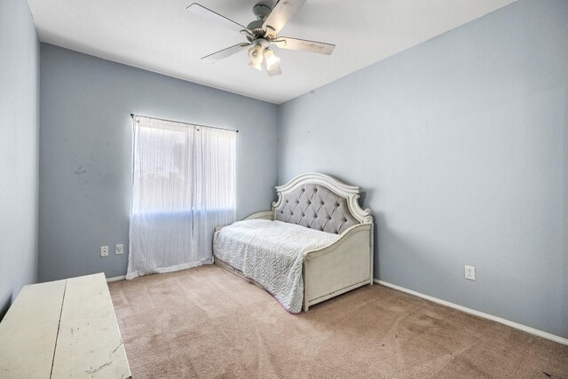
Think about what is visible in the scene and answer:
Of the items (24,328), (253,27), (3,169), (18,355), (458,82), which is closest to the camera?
(18,355)

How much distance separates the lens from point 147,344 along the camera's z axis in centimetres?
178

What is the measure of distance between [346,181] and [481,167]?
1414mm

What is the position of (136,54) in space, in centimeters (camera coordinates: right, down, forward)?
(-159, -145, 276)

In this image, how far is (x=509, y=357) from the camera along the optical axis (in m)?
1.65

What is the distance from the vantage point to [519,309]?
1.97 m

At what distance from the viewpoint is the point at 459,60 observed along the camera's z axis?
2.29 metres

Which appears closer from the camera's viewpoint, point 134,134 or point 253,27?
point 253,27

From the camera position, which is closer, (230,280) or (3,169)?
(3,169)

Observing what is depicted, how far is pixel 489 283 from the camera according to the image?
211cm

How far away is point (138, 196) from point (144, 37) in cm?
169

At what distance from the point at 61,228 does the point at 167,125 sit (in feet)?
5.16

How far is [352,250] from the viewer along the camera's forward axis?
264 centimetres

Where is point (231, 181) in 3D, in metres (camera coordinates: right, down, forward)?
(-0.79, -0.12, 3.84)

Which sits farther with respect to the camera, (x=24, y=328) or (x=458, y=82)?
(x=458, y=82)

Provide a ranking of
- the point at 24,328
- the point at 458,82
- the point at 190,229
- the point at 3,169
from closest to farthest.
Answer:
the point at 24,328
the point at 3,169
the point at 458,82
the point at 190,229

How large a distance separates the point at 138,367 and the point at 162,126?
257cm

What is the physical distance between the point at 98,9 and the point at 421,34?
2783mm

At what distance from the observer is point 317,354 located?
168cm

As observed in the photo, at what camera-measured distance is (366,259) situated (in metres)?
2.83

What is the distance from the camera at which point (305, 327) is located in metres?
1.99

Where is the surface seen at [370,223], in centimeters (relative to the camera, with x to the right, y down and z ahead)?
(97, 38, 287)

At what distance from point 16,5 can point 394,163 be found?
3.29 meters
